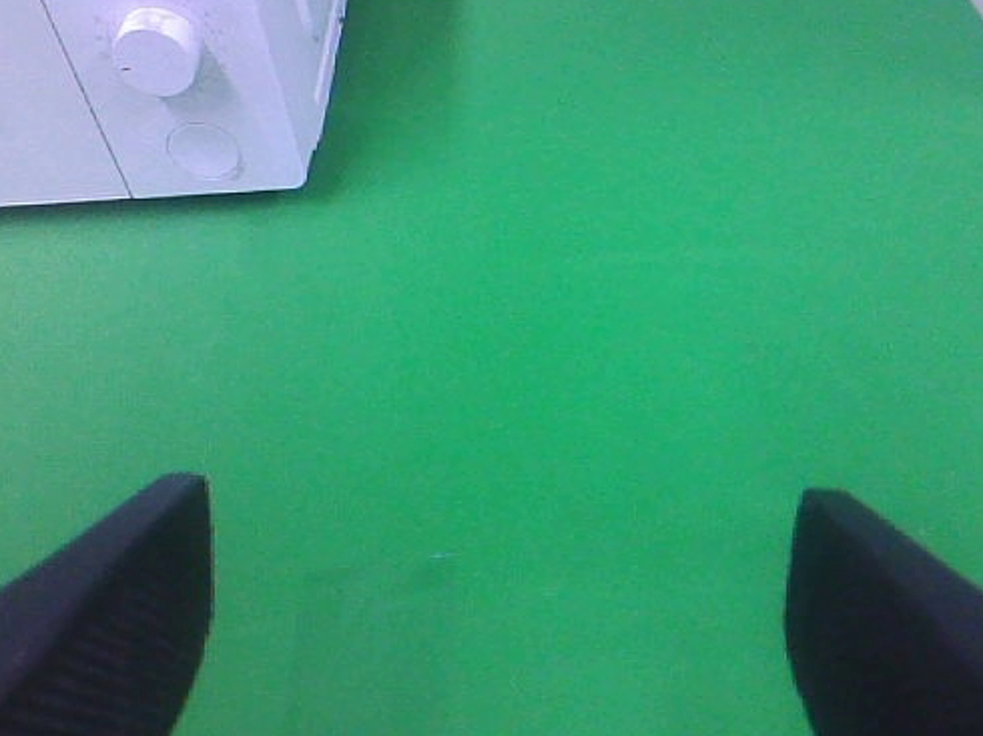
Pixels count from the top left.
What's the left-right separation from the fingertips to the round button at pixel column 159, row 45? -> Estimate: 145 millimetres left.
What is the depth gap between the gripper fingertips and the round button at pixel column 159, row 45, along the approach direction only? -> That'd be 348 millimetres.
